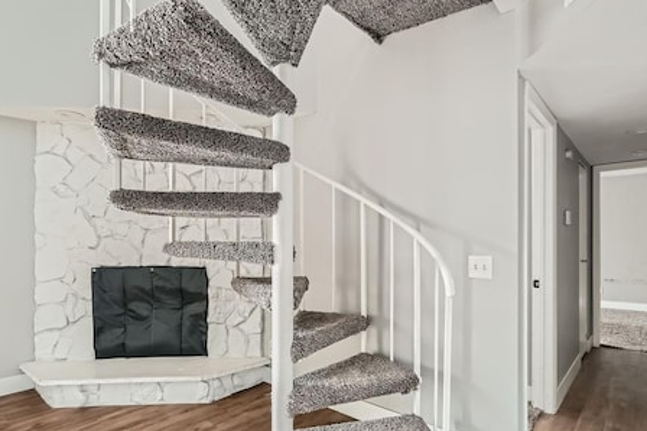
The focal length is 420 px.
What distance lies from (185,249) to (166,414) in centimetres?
140

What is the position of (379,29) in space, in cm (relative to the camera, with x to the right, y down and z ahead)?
(32, -105, 247)

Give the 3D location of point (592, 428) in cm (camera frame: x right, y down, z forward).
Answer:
(162, 128, 242)

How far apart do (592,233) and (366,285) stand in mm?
3052

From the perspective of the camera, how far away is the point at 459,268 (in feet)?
6.99

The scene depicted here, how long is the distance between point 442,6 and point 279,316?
1727 millimetres

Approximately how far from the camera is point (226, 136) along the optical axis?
1570 mm

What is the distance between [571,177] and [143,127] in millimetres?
3325

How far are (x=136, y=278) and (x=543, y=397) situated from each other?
3032 mm

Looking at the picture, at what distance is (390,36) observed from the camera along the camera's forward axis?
8.23 feet

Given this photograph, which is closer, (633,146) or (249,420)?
(249,420)

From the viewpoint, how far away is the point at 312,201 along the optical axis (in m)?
2.93

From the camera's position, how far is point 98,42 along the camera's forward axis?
4.24ft

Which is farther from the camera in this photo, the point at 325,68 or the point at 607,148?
the point at 607,148

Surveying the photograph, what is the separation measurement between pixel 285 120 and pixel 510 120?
1.06 metres

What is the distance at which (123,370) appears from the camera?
284 centimetres

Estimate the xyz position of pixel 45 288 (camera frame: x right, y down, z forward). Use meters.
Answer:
(-2.13, 0.57, 3.19)

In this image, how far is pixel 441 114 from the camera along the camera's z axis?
225cm

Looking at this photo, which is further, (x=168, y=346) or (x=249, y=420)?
(x=168, y=346)

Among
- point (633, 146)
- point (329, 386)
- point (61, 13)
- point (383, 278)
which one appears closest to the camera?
point (329, 386)

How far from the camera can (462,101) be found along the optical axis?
217cm

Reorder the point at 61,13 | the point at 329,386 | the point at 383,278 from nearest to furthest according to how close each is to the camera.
the point at 329,386, the point at 383,278, the point at 61,13

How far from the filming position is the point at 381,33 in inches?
98.8
